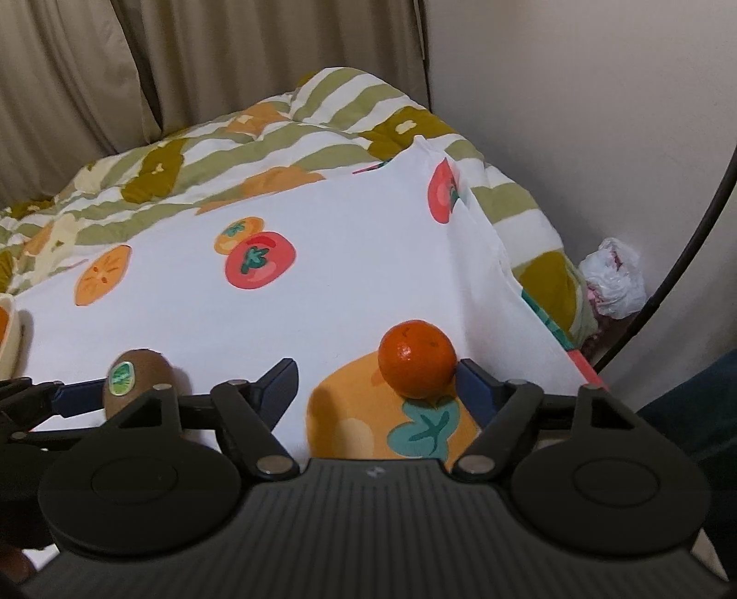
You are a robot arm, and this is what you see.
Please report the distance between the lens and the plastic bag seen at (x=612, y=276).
20.8 inches
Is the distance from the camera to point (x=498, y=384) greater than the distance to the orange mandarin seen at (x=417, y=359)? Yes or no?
no
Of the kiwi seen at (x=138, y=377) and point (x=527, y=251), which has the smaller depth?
the kiwi seen at (x=138, y=377)
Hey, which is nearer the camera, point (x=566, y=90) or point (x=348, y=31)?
point (x=566, y=90)
